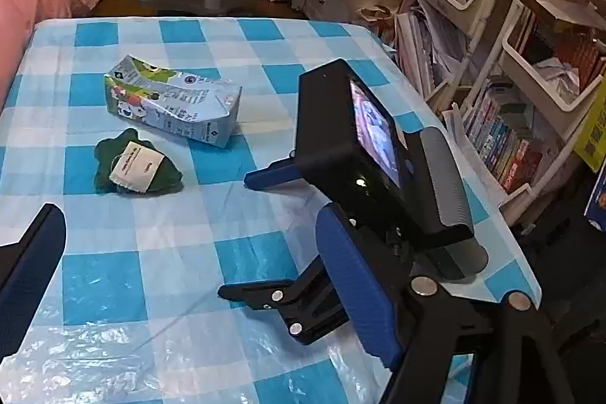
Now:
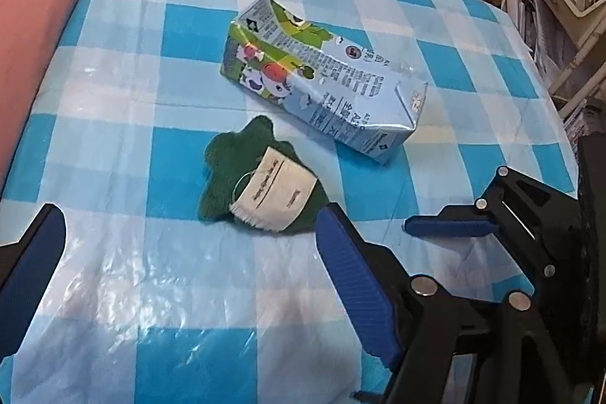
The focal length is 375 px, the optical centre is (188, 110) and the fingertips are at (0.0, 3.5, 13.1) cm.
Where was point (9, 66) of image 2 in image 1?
out of view
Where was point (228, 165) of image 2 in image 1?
[106, 154]
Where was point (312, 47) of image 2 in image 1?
[161, 82]
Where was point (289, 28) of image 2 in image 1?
[146, 73]
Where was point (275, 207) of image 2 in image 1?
[137, 174]
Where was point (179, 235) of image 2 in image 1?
[85, 202]
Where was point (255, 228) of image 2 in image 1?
[130, 191]
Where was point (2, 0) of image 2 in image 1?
out of view
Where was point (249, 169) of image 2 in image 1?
[118, 154]
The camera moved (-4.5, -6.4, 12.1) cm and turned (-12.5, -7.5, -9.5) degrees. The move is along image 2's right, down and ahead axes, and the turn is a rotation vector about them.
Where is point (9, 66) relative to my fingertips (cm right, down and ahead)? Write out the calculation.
Match in image 1: out of view, so can't triangulate
Depth by eye ≈ 20.1 cm
Right of the camera ≈ -10.5 cm
Down from the camera ≈ -2.6 cm
Offset = (right, down, depth) - fingertips = (-10.5, -2.6, 20.1) - (0.0, 3.5, 13.1) = (-10.5, -6.1, 7.0) cm
Between the fingers? no
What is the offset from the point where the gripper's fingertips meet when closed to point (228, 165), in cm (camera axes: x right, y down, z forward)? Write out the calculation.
Match in image 1: (106, 154)
Lens distortion: small
Corrected for the turn = (106, 154) rotated by (12.5, 7.5, 9.5) degrees = (157, 62)
Disparity in y = 62 - 165 = -103 px
Pixels from centre = 62 - 110 = -48 px
Depth = (focal length × move down - pixels from centre × move ahead) / disparity = (375 × (-6.4) - (-48) × 12.1) / (-103) = (-2400 - (-580.8)) / (-103) = -1819.2 / (-103) = 17.7 cm
Right of the camera = (x - centre x) × depth / focal length = (228 - 188) × 17.7 / 375 = 1.9 cm
Down from the camera = (y - centre y) × depth / focal length = (165 - 110) × 17.7 / 375 = 2.6 cm
Offset = (right, down, depth) - fingertips = (1.9, 2.6, 17.7) - (0.0, 3.5, 13.1) = (1.9, -0.9, 4.6) cm
Between the fingers? no
